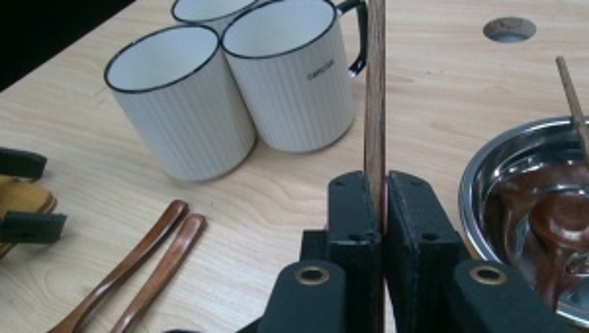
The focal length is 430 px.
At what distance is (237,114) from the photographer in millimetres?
336

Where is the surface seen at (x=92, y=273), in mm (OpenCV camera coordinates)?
(-145, 78, 321)

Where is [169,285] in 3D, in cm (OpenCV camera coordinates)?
(-8.4, 8.0, 29.6)

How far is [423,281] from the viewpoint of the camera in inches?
2.84

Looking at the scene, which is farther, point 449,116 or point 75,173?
point 75,173

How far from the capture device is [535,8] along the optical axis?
418 mm

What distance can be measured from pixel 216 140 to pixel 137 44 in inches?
3.92

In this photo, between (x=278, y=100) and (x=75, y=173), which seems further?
(x=75, y=173)

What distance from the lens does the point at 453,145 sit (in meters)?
0.316

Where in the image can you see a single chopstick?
(376,63)

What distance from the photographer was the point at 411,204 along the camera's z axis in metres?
0.085

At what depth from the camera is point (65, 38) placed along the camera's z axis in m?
1.451

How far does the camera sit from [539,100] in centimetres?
32.6

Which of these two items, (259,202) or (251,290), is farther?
(259,202)

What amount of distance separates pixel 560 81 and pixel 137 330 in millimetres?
370

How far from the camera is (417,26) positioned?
448 millimetres

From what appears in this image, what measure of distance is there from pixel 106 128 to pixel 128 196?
11.5 centimetres

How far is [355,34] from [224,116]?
0.216 metres
